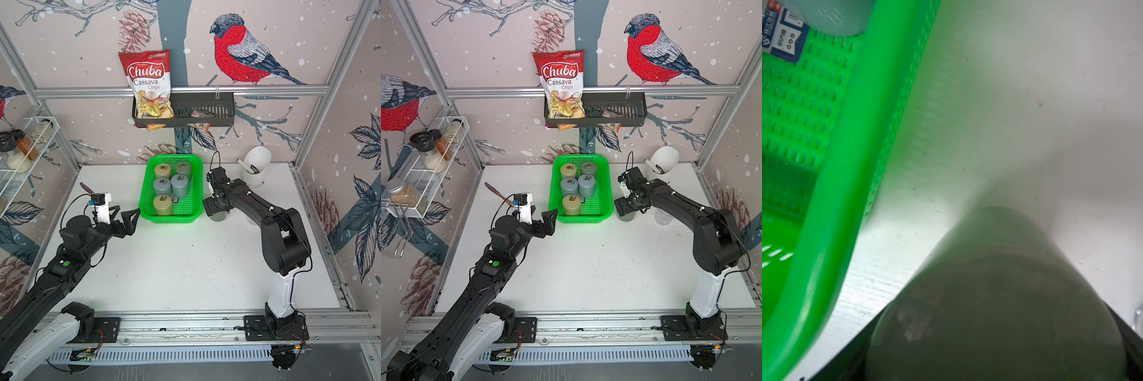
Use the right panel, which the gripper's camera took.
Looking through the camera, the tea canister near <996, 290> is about 6 cm away.
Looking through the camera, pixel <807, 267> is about 8 cm away.
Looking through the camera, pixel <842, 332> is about 19 cm away.
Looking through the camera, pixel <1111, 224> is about 15 cm away.
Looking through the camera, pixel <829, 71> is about 18 cm away.
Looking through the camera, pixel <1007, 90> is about 16 cm away.
